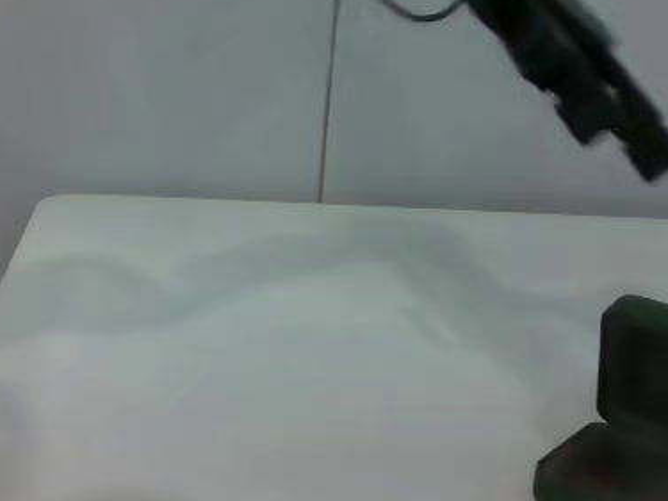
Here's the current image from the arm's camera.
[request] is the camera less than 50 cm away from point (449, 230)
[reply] No.
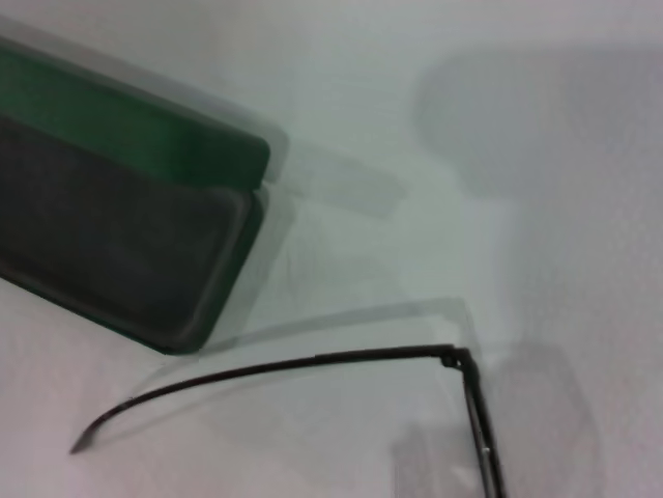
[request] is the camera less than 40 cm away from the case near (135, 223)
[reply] Yes.
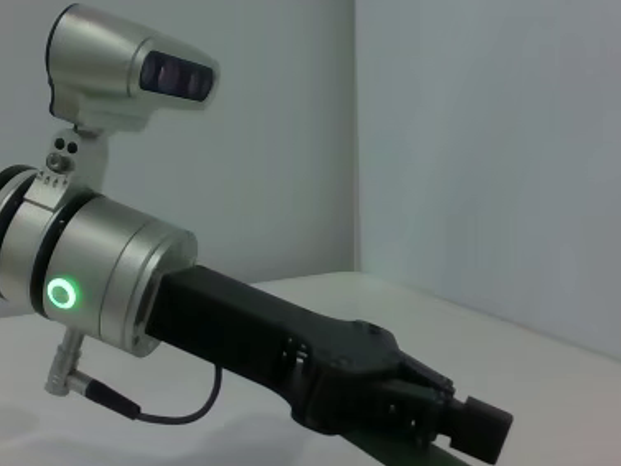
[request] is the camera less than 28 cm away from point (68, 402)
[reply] No.
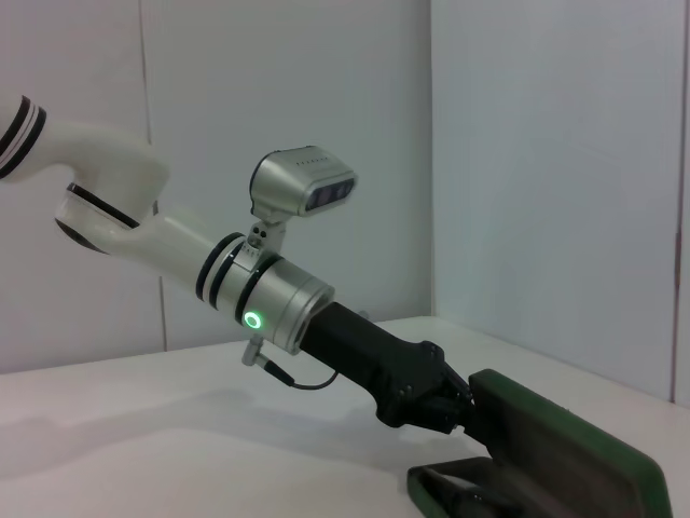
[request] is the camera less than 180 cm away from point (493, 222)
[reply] Yes.
